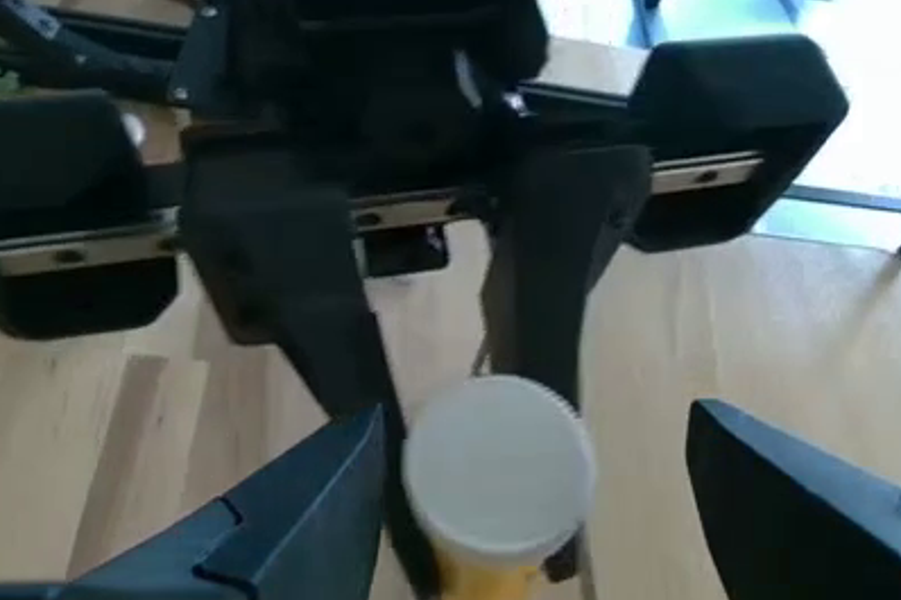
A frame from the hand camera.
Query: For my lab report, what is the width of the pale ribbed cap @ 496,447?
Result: 27 millimeters
